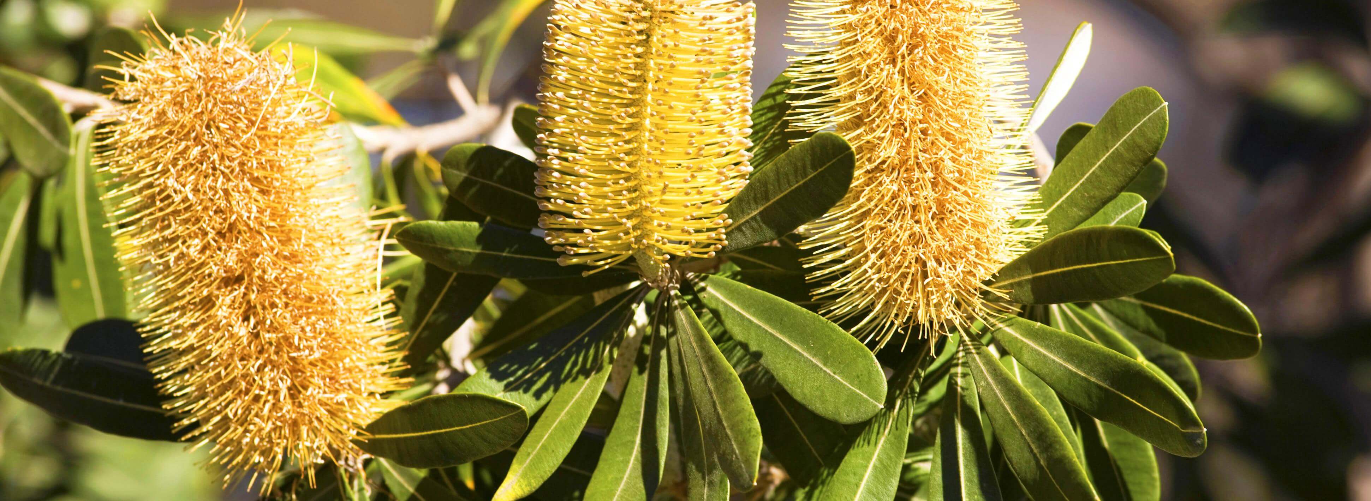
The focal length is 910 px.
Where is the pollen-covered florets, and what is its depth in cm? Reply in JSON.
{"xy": [245, 256], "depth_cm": 24.8}
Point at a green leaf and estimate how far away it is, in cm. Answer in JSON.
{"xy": [1104, 385], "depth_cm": 22.7}
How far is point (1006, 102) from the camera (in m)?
0.248
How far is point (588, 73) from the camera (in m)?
0.223
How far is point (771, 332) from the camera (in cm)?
23.8
